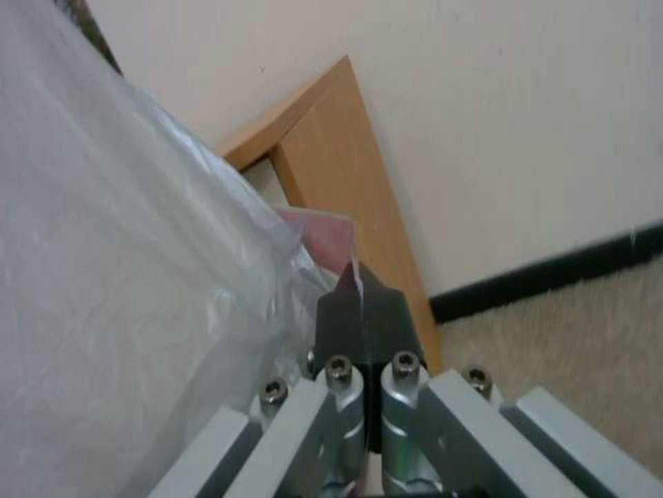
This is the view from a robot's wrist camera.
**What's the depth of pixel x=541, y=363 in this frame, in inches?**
21.6 inches

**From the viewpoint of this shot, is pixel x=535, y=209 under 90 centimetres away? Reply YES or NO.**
YES

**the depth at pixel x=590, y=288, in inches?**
23.9 inches

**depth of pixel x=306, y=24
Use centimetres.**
56.8 centimetres

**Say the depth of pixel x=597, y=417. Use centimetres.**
45.7 centimetres

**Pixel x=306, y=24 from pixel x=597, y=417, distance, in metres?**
0.621 metres

